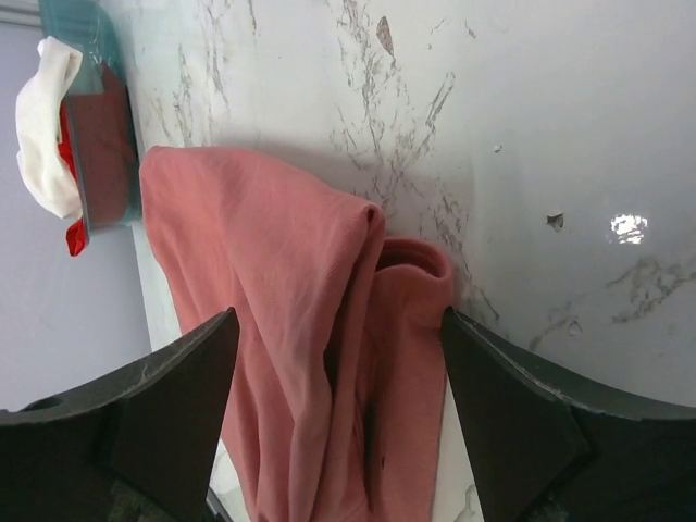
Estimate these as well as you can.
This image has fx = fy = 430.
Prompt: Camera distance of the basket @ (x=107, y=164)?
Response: 56.2 centimetres

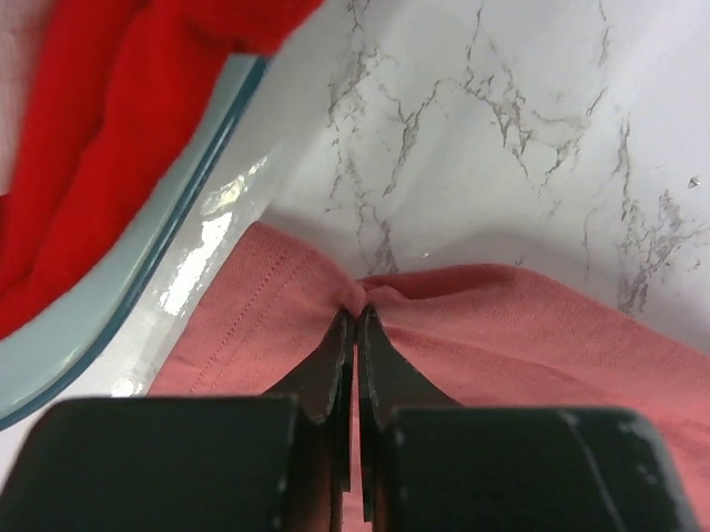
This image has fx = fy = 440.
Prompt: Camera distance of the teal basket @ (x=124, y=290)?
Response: 6.9 centimetres

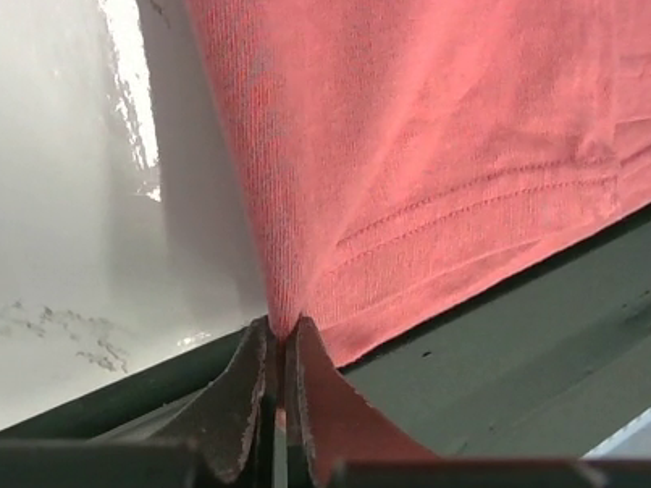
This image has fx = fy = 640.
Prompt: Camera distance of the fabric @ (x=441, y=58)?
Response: 16.3 centimetres

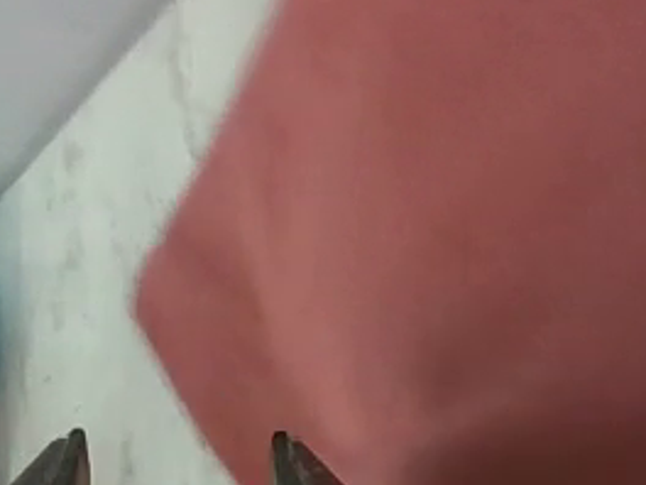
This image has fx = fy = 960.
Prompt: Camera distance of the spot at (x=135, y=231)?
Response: 50.0 centimetres

